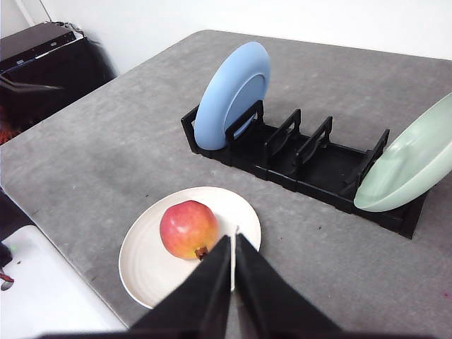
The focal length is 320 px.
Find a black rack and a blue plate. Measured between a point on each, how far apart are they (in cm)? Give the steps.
Black rack: pixel (313, 166), depth ≈ 52.9 cm
Blue plate: pixel (239, 84), depth ≈ 48.1 cm
Gap in the image plane ≈ 17.5 cm
Depth gap = 52.9 - 48.1 = 4.8 cm
Straight-line distance = sqrt(gap in the image plane^2 + depth gap^2) = sqrt(17.5^2 + 4.8^2) = 18.1 cm
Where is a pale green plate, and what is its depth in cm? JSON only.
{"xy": [424, 143], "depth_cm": 43.6}
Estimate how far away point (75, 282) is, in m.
0.462
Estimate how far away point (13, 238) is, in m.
0.548
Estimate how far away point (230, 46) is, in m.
0.954
